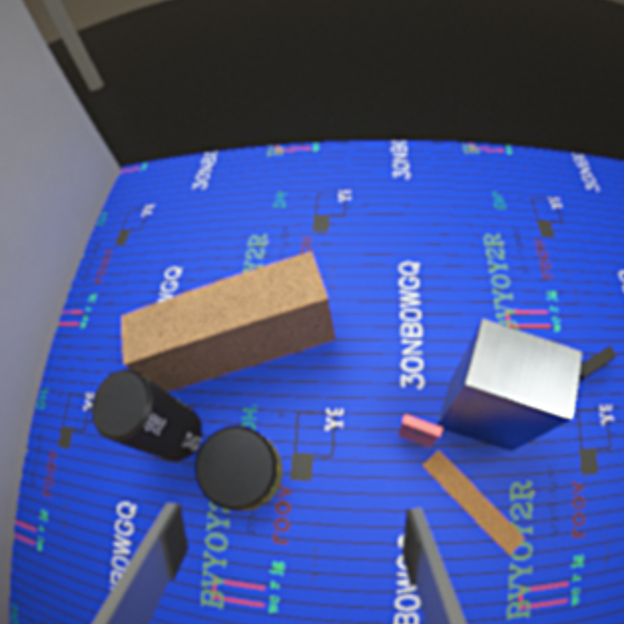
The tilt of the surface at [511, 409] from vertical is 1 deg.
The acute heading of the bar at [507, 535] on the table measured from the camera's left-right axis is 50 deg.
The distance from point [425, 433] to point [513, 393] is 10 cm.
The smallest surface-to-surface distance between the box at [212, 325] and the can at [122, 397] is 2 cm.
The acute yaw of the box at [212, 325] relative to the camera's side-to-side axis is 16 deg.
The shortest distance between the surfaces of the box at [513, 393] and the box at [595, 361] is 7 cm.
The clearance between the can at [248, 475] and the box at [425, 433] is 12 cm.
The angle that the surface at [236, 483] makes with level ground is 0 deg.
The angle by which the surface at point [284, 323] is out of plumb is 1 deg.
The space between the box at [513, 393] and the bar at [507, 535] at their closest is 2 cm.
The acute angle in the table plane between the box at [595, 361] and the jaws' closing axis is 22 deg.
